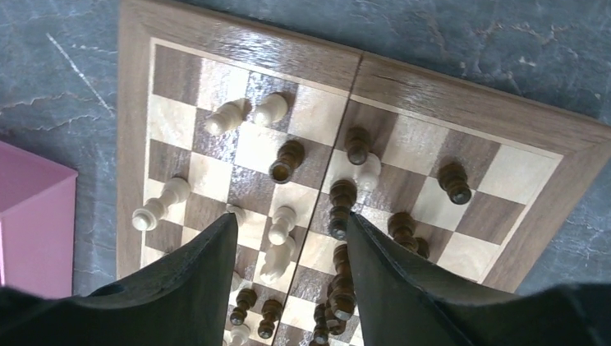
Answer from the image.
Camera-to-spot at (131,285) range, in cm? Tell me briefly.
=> I'd say 7 cm.
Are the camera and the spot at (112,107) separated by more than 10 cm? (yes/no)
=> Yes
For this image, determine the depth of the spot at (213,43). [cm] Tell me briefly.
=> Somewhere near 20 cm.
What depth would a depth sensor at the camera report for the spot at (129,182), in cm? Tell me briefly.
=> Somewhere near 25 cm.
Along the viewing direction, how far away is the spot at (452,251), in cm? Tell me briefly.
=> That's 23 cm.
